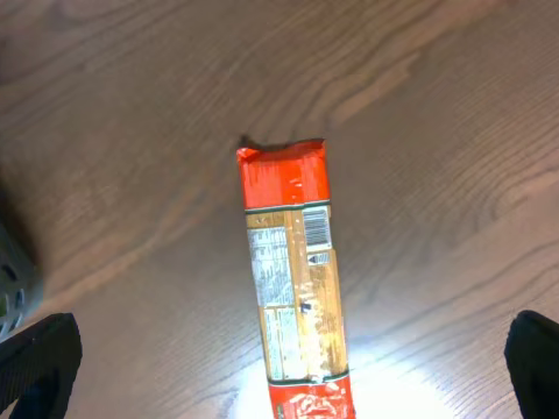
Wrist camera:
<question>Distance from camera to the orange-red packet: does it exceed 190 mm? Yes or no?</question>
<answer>Yes</answer>
